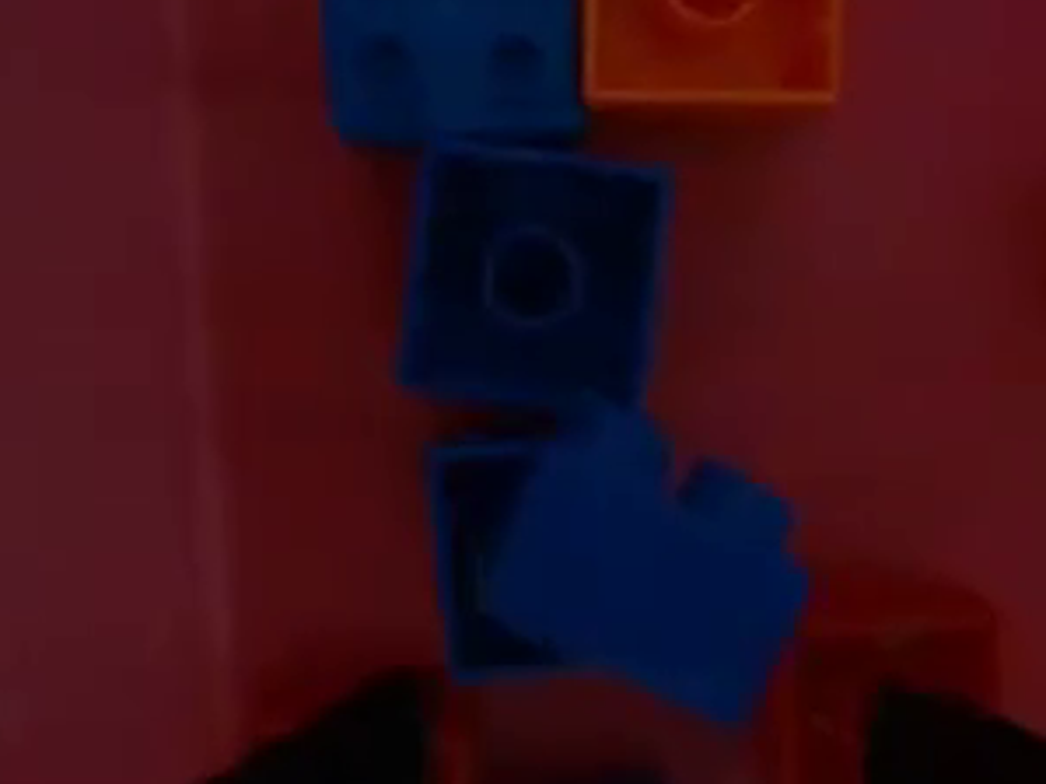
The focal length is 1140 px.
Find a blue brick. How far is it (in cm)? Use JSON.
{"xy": [529, 306], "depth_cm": 15.0}
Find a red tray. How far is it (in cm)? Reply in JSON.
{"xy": [1019, 446], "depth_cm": 17.7}
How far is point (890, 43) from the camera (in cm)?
16.5
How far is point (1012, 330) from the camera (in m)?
0.173
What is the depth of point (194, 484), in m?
0.174
